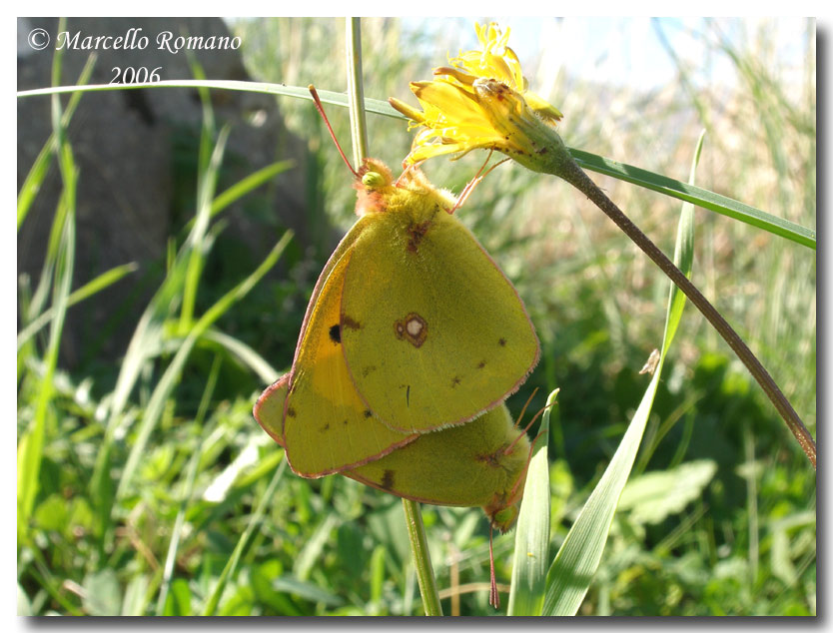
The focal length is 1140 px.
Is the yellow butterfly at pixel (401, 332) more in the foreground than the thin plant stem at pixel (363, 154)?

no

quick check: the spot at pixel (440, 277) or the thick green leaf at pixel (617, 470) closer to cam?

the thick green leaf at pixel (617, 470)

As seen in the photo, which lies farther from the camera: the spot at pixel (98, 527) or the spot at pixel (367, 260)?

the spot at pixel (98, 527)

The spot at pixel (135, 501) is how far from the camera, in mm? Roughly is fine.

about 178 millimetres

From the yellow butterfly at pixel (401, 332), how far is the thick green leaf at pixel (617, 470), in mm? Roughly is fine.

about 33 millimetres

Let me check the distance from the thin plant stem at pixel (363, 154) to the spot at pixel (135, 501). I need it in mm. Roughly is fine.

about 97 millimetres

